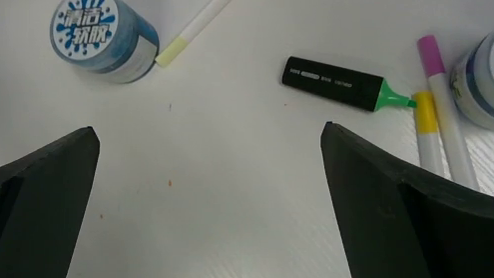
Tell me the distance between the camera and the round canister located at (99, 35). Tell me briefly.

Approximately 11.9 inches.

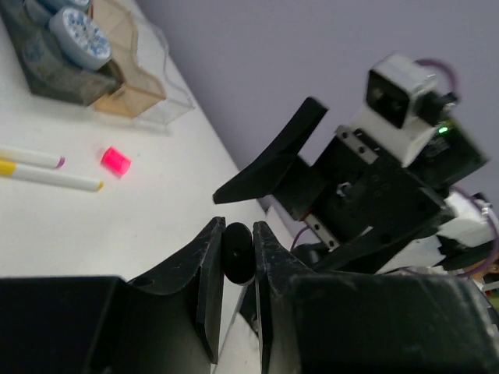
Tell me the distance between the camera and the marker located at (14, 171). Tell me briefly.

Approximately 10.7 inches.

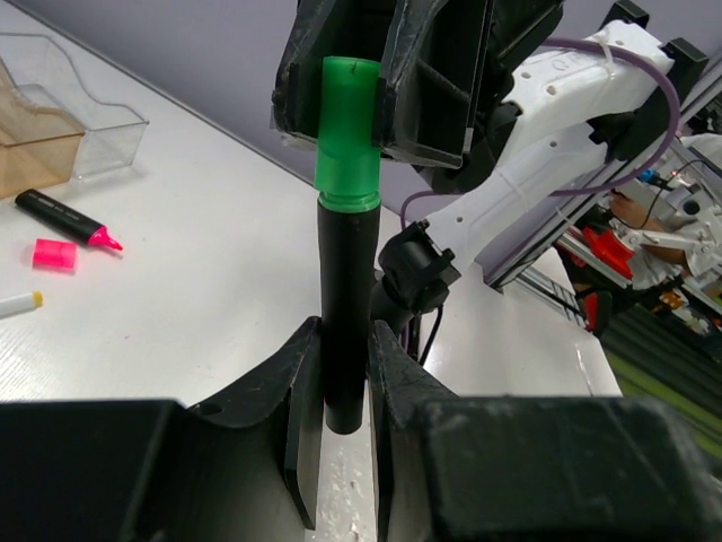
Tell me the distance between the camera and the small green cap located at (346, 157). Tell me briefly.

Approximately 3.9 inches.

